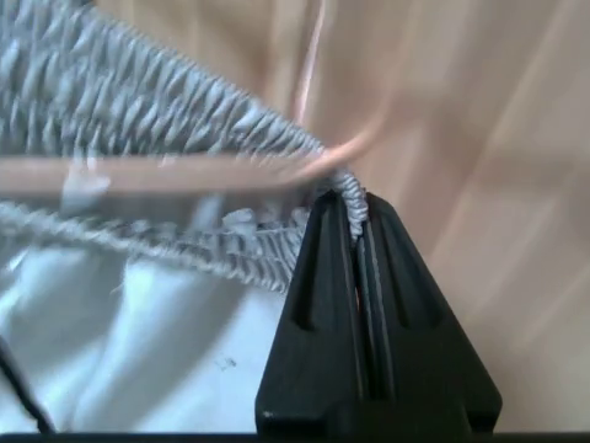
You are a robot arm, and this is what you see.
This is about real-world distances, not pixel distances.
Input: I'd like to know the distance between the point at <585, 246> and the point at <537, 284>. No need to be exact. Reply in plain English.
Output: ~8cm
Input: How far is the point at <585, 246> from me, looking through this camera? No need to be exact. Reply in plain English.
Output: Approximately 44cm.
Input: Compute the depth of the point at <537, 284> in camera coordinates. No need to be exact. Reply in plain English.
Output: 50cm or so.
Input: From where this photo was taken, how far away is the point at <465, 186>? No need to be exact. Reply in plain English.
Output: I'd estimate 47cm.
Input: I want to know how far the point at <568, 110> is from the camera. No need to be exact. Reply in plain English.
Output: About 37cm.
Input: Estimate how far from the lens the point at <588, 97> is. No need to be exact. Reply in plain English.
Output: 35cm or so.
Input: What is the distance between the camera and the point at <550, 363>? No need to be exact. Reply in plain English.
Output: About 57cm.
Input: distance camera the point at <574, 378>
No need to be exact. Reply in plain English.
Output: 57cm.
